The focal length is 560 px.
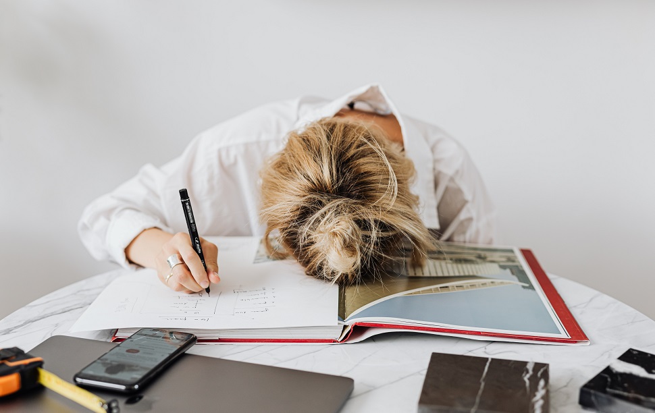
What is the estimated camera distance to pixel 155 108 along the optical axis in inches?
62.0

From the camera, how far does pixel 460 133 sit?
1.62 metres

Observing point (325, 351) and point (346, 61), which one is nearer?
point (325, 351)

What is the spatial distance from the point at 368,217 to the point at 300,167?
13cm

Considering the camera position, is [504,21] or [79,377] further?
[504,21]

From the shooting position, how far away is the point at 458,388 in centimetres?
53

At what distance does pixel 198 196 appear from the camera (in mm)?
1138

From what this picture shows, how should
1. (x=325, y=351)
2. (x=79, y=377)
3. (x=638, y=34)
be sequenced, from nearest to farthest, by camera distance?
(x=79, y=377), (x=325, y=351), (x=638, y=34)

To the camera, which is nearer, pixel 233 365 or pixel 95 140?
pixel 233 365

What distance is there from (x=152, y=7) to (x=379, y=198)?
1.05 meters

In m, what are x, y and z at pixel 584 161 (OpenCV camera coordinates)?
(0.73, -0.13, 1.59)

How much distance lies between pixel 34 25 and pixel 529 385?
147 centimetres

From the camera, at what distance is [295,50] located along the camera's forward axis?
5.16 feet

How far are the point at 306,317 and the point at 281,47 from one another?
3.45 feet

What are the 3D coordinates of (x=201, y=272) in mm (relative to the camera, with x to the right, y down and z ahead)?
(-174, 92, 770)

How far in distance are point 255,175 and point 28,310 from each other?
1.67 ft

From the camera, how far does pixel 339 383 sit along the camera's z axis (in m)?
0.58

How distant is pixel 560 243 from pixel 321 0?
3.28 ft

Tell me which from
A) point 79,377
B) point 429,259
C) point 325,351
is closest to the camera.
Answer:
point 79,377

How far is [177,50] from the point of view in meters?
1.54

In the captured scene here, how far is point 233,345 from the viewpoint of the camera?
0.68m

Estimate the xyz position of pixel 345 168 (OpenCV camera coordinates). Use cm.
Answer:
(3, -5, 79)

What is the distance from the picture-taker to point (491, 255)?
0.99m
